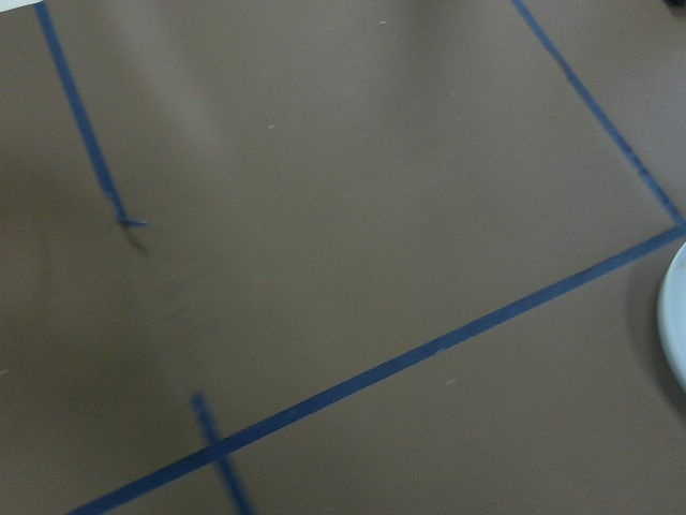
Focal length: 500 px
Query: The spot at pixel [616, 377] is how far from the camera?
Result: 35.0 centimetres.
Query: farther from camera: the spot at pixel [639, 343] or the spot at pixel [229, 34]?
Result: The spot at pixel [229, 34].
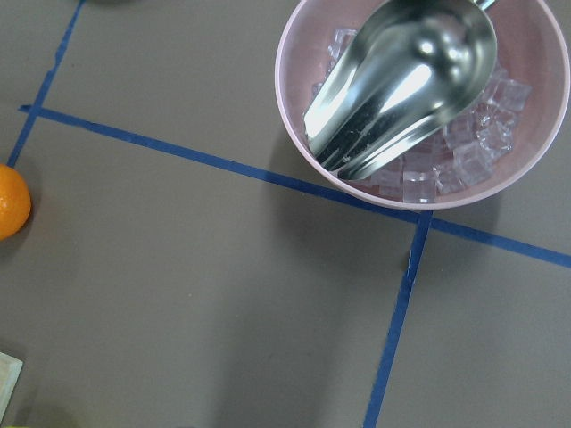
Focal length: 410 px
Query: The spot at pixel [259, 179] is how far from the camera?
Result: 38.8 centimetres.
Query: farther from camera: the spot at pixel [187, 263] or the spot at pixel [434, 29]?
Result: The spot at pixel [187, 263].
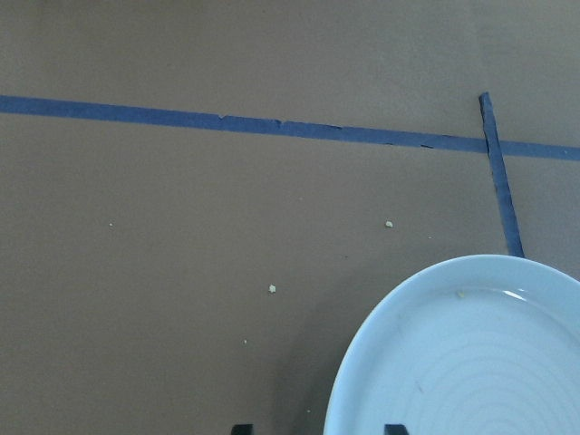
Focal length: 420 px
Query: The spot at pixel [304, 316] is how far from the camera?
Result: 20.2 centimetres.
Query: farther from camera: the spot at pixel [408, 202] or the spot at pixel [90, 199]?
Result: The spot at pixel [408, 202].
